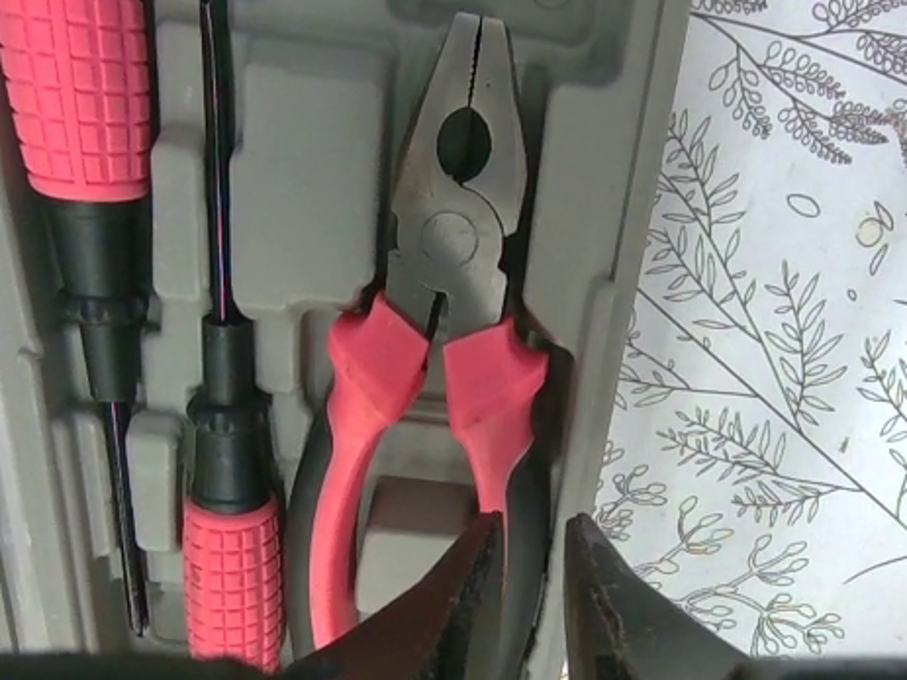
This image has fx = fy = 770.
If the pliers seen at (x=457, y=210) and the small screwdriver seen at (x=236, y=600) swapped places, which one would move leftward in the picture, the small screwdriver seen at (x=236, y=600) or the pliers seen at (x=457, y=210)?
the pliers
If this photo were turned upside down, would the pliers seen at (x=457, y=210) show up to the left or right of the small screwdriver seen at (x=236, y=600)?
left
